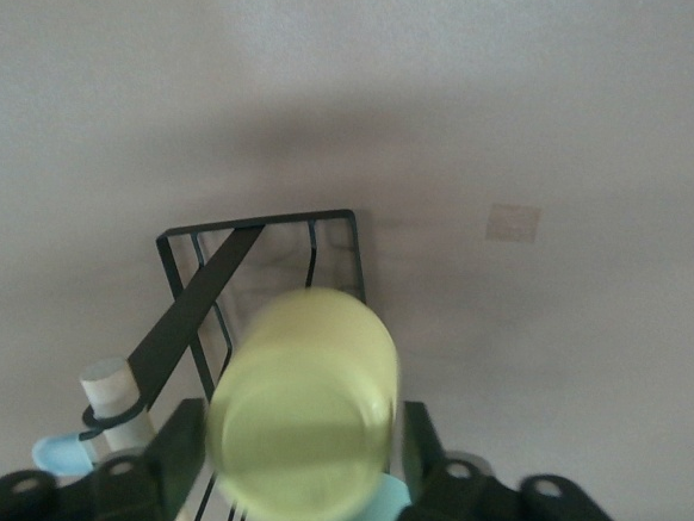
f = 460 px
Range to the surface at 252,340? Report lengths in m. Approximately 0.153 m
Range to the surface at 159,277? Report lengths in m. Approximately 0.322 m
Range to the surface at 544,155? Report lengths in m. Approximately 0.267 m
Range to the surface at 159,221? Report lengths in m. Approximately 0.304 m
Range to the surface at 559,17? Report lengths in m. Approximately 0.237 m
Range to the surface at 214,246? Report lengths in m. Approximately 0.306 m
